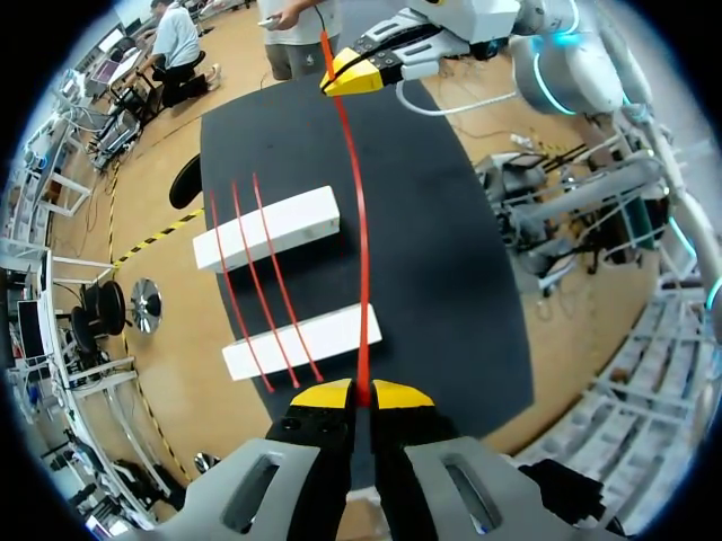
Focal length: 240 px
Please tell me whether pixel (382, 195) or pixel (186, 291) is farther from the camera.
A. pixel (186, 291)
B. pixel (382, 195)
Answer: A. pixel (186, 291)
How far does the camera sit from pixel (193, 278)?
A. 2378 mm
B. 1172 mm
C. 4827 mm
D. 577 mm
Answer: B. 1172 mm
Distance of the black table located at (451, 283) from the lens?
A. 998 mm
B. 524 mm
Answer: B. 524 mm
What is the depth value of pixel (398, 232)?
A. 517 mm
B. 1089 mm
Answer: A. 517 mm
